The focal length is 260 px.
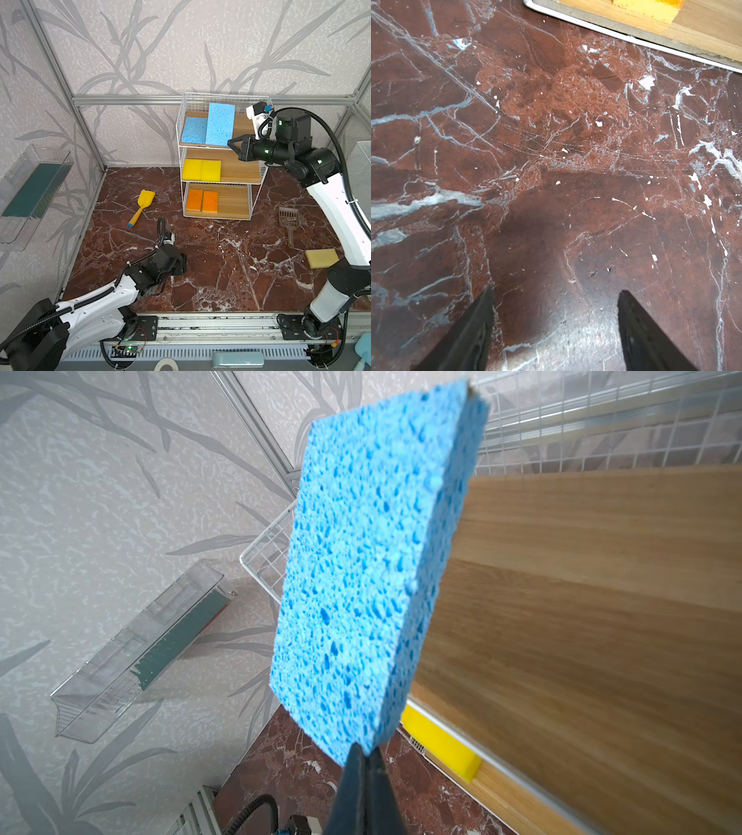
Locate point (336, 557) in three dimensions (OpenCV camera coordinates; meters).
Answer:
(-0.009, -0.016, 0.096)

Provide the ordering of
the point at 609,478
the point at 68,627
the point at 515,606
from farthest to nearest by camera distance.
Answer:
the point at 68,627
the point at 609,478
the point at 515,606

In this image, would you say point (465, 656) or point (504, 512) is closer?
point (465, 656)

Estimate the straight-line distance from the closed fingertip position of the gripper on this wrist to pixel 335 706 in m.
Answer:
0.018

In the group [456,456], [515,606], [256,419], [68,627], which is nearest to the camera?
[456,456]

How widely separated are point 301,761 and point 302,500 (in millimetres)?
656

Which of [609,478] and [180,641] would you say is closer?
[609,478]

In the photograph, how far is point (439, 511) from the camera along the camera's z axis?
7.2 centimetres

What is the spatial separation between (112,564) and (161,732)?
382mm

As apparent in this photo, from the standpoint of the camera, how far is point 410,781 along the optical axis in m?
0.494

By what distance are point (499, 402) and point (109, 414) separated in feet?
2.133

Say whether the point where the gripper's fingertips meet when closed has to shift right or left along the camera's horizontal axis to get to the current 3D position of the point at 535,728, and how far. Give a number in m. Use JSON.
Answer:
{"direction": "right", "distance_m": 0.074}

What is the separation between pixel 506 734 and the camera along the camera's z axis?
113mm

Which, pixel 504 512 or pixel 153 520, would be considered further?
pixel 153 520

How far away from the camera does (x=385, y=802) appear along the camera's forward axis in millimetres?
66

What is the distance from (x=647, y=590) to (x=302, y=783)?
0.662 m

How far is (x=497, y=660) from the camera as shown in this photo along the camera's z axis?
0.437 feet

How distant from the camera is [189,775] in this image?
695 millimetres

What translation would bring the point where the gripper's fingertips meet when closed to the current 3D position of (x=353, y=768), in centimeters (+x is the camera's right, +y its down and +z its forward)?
(-0.1, -0.4, -1.5)

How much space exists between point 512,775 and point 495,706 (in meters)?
0.026

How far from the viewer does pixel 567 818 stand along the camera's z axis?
0.092 metres

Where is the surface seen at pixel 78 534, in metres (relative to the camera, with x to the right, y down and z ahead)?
(-0.512, -0.120, 0.473)

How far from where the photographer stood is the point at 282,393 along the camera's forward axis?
525mm

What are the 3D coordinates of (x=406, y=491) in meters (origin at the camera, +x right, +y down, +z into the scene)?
(0.013, -0.031, 0.076)

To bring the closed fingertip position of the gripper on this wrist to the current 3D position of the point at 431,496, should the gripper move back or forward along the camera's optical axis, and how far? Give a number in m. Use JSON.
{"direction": "back", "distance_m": 0.024}

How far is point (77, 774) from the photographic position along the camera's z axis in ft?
1.774

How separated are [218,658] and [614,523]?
76.9 centimetres
